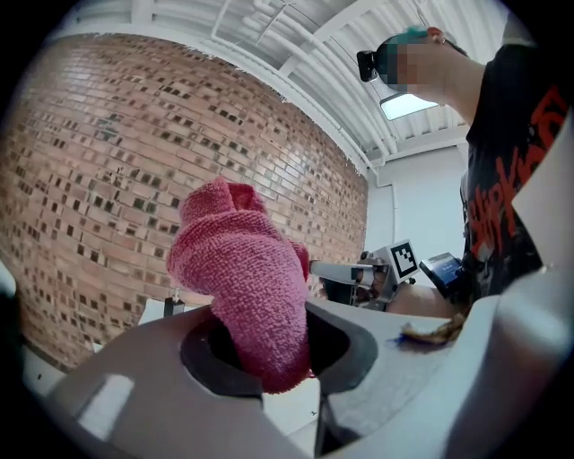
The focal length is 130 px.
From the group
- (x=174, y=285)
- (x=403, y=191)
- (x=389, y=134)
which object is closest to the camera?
(x=174, y=285)

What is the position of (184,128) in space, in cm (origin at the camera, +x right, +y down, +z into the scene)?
(-56.4, -53.7, 52.6)

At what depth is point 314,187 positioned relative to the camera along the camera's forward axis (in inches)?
42.76

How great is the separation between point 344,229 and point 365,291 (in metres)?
1.234

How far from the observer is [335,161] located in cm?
131.0

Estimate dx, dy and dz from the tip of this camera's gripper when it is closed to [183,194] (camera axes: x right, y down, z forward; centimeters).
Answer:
(-51.8, -21.2, 44.2)

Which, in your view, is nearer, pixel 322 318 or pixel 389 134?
pixel 322 318

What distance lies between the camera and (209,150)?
0.620 meters

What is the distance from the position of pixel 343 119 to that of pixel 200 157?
1.744m

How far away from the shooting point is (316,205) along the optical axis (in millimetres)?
1092

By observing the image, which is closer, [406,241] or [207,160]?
[406,241]

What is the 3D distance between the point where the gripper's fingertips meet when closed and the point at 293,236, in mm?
835

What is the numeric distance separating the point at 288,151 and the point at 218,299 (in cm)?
107.1

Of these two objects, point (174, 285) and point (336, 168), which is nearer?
point (174, 285)

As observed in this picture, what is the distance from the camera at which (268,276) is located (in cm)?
6.7

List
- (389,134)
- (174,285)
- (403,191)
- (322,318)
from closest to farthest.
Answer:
(322,318), (174,285), (389,134), (403,191)

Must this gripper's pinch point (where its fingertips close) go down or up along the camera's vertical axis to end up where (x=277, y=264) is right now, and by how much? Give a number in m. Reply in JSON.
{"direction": "up", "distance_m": 0.033}

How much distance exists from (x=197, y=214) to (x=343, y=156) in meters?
1.717

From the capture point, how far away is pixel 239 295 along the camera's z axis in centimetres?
5.9

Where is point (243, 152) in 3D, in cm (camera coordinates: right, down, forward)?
(-27.2, -45.2, 73.6)

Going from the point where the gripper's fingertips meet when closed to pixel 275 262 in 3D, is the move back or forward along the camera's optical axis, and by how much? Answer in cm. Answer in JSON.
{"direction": "back", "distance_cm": 3.8}

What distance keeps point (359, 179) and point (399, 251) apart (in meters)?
1.748

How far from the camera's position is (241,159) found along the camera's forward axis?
73.1cm

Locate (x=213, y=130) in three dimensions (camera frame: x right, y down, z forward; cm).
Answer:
(-43.0, -56.1, 62.4)

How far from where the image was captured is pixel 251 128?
763 mm

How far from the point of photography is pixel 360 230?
1.585m

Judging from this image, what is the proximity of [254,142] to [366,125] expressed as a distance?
1226 millimetres
